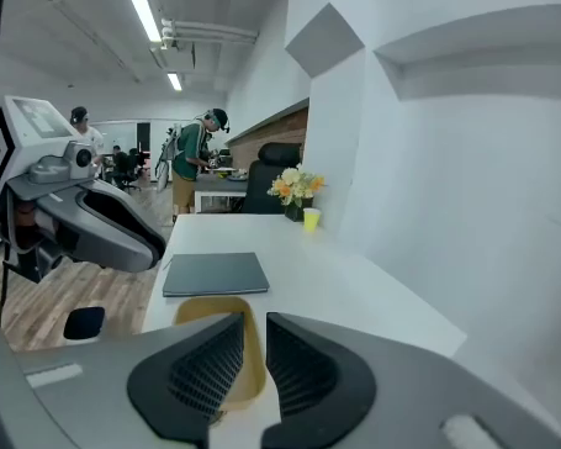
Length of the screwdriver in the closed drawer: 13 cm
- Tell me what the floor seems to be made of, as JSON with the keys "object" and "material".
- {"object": "floor", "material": "wood or wood-look planks"}
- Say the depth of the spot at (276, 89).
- 140.9 centimeters
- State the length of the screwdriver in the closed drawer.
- 13 cm
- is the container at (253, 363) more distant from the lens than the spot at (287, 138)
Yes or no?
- no
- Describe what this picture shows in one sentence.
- A gripper's view of a white table in a bright workspace, with a yellowish tray, a dark flat rectangular object, a yellow cup and flowers on it, and people in the background.
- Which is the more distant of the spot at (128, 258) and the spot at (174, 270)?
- the spot at (174, 270)
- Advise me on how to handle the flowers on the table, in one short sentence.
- Hold them by their dark pot and avoid squeezing the petals.
